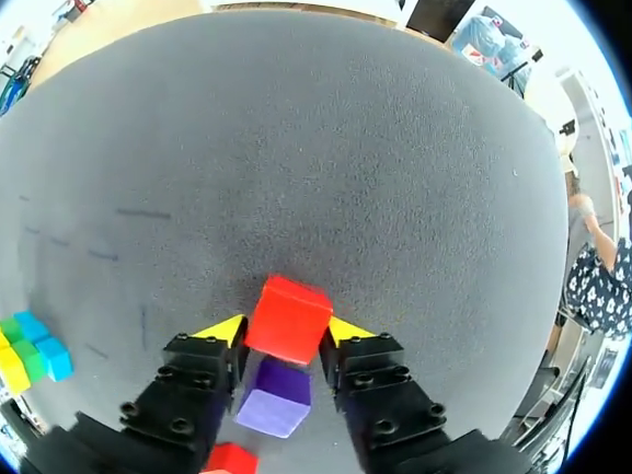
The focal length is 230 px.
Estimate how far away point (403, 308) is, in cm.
11.7
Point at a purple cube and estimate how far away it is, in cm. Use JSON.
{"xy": [273, 397], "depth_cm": 8.7}
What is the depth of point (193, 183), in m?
0.121
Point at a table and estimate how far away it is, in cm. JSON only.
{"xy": [284, 142], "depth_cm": 12.0}
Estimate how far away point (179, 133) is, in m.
0.122
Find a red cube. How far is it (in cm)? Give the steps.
Location: (288, 319)
Edge pixels: (255, 308), (324, 332)
Apparent span = √((324 − 255)² + (332 − 308)²) = 73 px
Physical span ≈ 2.9 cm
Distance from the camera = focal length × physical span ÷ apparent span = 230 × 2.9 ÷ 73 = 9.1 cm
